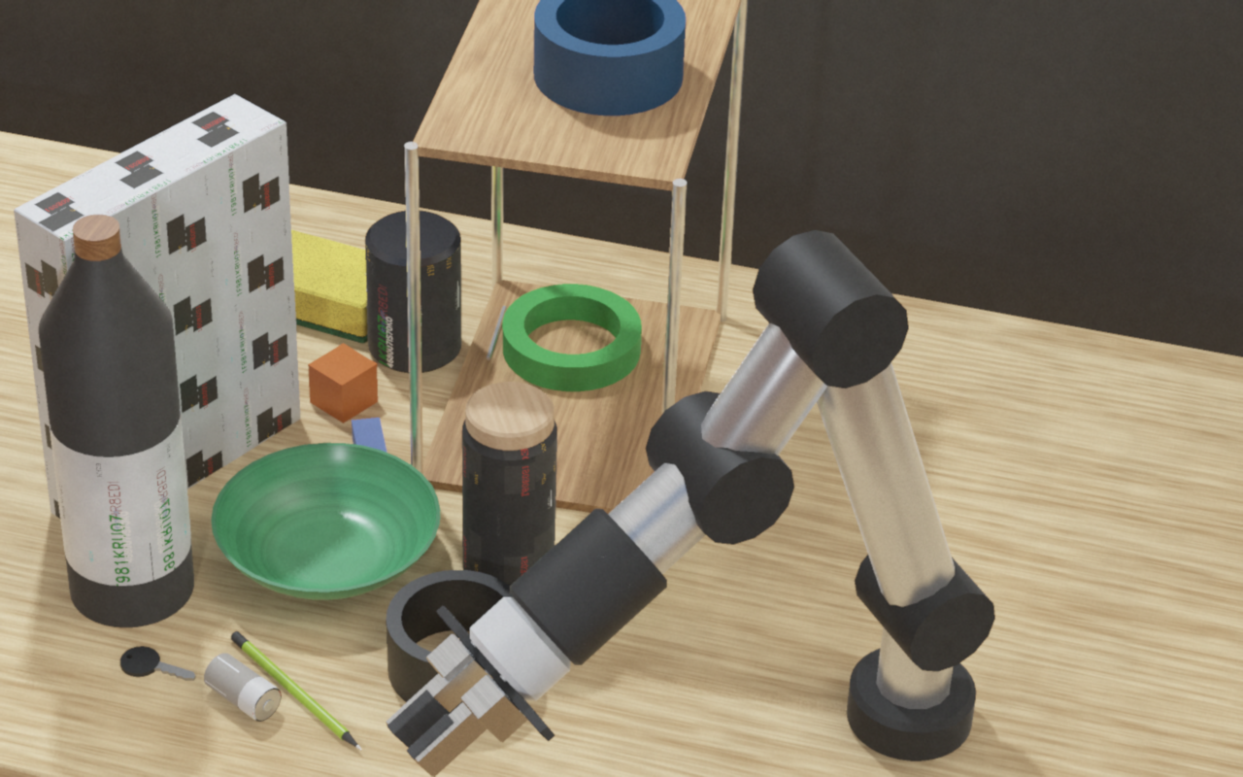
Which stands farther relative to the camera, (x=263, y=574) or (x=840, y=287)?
(x=263, y=574)

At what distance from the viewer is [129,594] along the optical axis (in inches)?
77.62

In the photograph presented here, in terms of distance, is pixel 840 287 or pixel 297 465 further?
pixel 297 465

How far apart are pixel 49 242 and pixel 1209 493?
87.8 cm

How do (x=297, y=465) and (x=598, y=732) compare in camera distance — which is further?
(x=297, y=465)

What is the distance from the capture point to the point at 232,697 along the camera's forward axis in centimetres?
191.8

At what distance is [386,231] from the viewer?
2187mm

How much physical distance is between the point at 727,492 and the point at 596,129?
1.181 ft

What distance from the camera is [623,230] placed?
100.08 inches

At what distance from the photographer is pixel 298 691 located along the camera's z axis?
193.6 cm

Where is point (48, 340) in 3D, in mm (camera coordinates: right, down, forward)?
(-375, -31, 1859)

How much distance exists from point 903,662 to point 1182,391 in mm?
476

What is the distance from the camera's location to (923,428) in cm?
219.3

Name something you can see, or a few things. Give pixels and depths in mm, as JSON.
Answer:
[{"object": "battery", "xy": [242, 687], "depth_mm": 1914}, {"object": "block", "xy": [343, 383], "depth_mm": 2155}]

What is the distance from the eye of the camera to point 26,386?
2.200 m

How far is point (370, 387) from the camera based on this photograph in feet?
7.159

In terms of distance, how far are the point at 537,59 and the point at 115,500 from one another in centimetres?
42.1

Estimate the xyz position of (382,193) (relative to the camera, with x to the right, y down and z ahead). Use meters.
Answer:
(-0.218, -0.177, 2.589)
